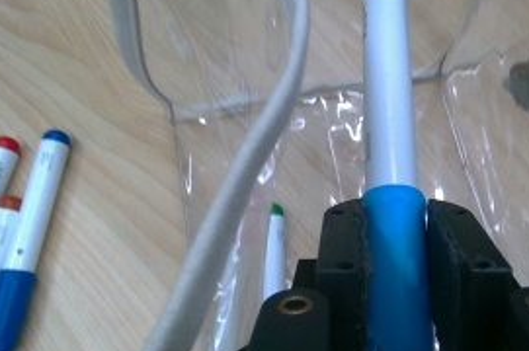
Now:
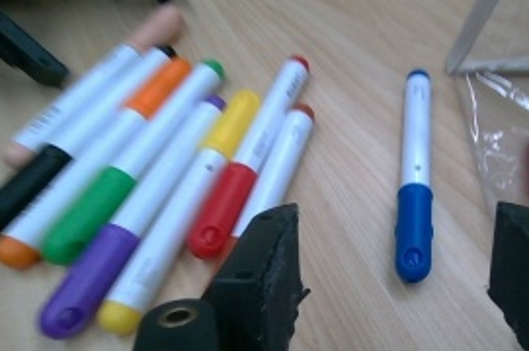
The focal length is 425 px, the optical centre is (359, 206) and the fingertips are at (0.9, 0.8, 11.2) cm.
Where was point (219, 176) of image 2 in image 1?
out of view
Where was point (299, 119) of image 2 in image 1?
[0, 217]
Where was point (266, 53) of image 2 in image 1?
out of view
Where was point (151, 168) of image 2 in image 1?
out of view
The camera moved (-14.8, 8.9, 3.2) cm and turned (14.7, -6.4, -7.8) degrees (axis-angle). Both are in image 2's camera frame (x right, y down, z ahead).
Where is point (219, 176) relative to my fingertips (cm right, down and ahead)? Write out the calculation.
In image 1: out of view, so can't triangulate
Depth ~ 20.0 cm
Right of the camera = (x - centre x) * depth / focal length = (219 - 359) * 20.0 / 425 = -6.6 cm
Down from the camera = (y - centre y) * depth / focal length = (176 - 206) * 20.0 / 425 = -1.4 cm
From the fingertips = (right, down, depth) - fingertips = (-6.6, -1.4, 20.0) - (0.9, 0.8, 11.2) = (-7.5, -2.2, 8.8) cm
Between the fingers? no
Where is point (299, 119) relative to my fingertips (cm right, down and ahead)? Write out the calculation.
In image 1: (0, 217)
Lens distortion: small
Corrected for the turn = (0, 217) rotated by (-14.7, 6.4, 7.8) degrees = (62, 279)
Parallax in x = 62 - 299 = -237 px
Pixels from centre = 62 - 359 = -297 px
Depth = (focal length * move right - pixels from centre * move ahead) / parallax = (425 * (-14.8) - (-297) * 3.2) / (-237) = (-6290 - (-950.4)) / (-237) = -5339.6 / (-237) = 22.5 cm
Right of the camera = (x - centre x) * depth / focal length = (299 - 359) * 22.5 / 425 = -3.2 cm
Down from the camera = (y - centre y) * depth / focal length = (119 - 206) * 22.5 / 425 = -4.6 cm
From the fingertips = (right, down, depth) - fingertips = (-3.2, -4.6, 22.5) - (0.9, 0.8, 11.2) = (-4.1, -5.4, 11.3) cm
Between the fingers? no
